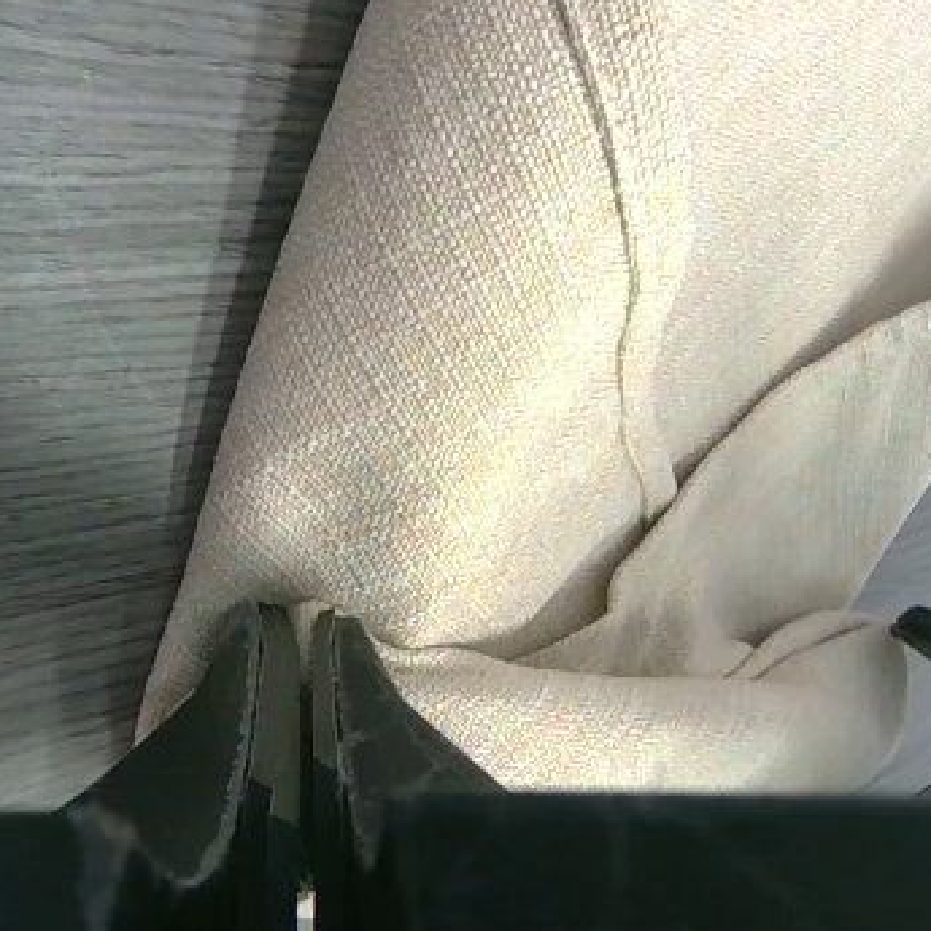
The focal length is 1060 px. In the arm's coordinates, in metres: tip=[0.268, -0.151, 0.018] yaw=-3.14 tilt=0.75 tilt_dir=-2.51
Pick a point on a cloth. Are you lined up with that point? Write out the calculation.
Cloth: pixel (727, 155)
Going straight down, the gripper lands at: (270, 607)
Gap right in the image ≈ 0.094 m
Gap up in the image ≈ 0.056 m
Image right, in the arm's axes = (cos(yaw), sin(yaw)) = (cos(-3.14), sin(-3.14)) = (-1.000, -0.002)
Image up, in the arm's axes = (-sin(yaw), cos(yaw)) = (0.002, -1.000)
Move = gap right · image right + gap up · image up = 0.094 · (-1.000, -0.002) + 0.056 · (0.002, -1.000) = (-0.094, -0.056) m
New position = tip + move = (0.268, -0.151) + (-0.094, -0.056) = (0.174, -0.207) m
Length of the move = √((-0.094)² + (-0.056)²) = 0.109 m
Lined up (within 0.02 m)? 0.109 ≥ 0.02, so no
